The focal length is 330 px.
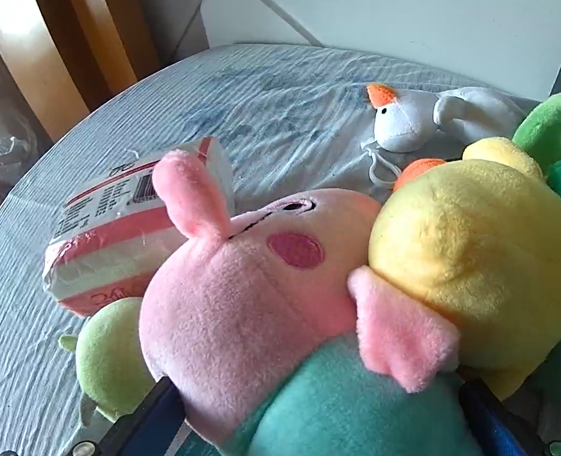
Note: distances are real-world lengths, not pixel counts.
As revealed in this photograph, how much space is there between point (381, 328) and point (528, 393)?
129 millimetres

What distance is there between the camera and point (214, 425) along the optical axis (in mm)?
82

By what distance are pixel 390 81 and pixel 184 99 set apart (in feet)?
0.739

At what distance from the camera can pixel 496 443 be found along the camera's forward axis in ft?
0.197

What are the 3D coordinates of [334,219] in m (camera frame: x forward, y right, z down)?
(0.107, 0.018, -0.003)

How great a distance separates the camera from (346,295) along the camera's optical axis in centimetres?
9.1

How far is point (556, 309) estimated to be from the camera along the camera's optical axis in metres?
0.070

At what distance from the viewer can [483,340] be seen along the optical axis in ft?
0.239

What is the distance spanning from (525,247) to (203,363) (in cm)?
9.8

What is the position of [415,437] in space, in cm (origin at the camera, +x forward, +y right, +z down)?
(6.2, 3.2, 5.0)

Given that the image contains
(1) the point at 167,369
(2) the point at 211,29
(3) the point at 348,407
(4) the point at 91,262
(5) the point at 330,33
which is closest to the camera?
(3) the point at 348,407

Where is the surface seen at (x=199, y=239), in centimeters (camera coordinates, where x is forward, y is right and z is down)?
(10.4, -2.6, 0.3)

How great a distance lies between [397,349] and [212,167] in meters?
0.138

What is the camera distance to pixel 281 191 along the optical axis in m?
0.228

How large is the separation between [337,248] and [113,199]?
0.132m

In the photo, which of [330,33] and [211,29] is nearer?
[330,33]

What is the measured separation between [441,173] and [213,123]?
0.252 m

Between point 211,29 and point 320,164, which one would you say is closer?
point 320,164

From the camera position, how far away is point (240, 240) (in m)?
0.099

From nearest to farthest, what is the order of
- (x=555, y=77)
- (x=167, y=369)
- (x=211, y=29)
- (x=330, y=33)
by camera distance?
(x=167, y=369) < (x=555, y=77) < (x=330, y=33) < (x=211, y=29)

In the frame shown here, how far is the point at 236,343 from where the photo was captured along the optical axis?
8.4 cm

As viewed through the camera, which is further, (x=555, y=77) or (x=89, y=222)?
(x=555, y=77)

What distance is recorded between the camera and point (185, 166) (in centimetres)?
9.7
